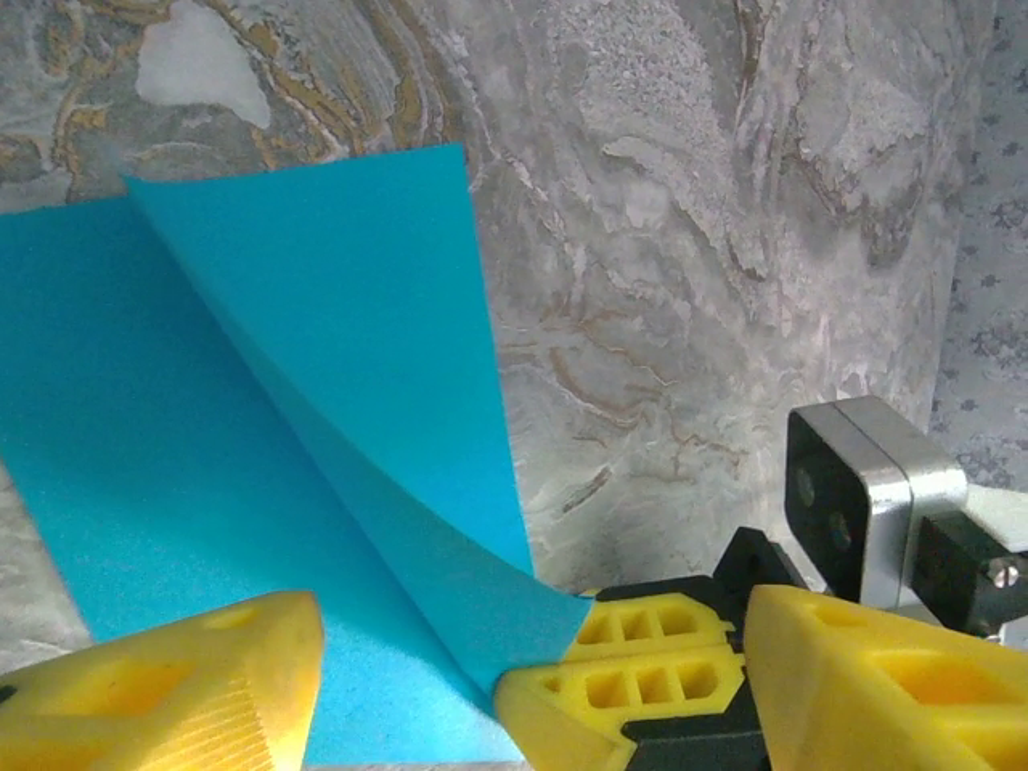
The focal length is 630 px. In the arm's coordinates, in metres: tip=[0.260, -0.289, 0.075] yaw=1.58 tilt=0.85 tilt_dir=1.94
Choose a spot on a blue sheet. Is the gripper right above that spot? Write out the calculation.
Blue sheet: at (265, 418)
Going straight down, the gripper lands at: (325, 518)
Error right in the picture ≈ -0.012 m
Error up in the picture ≈ 0.024 m
Picture right, in the arm's axes = (cos(yaw), sin(yaw)) = (cos(1.58), sin(1.58)) = (-0.009, 1.000)
Picture up, in the arm's axes = (-sin(yaw), cos(yaw)) = (-1.000, -0.009)
Move = error right × picture right + error up × picture up = -0.012 × (-0.009, 1.000) + 0.024 × (-1.000, -0.009) = (-0.024, -0.012) m
New position = tip + move = (0.260, -0.289) + (-0.024, -0.012) = (0.236, -0.301) m
Length of the move = √((-0.024)² + (-0.012)²) = 0.027 m
Lined up (within 0.02 m)? 0.027 ≥ 0.02, so no
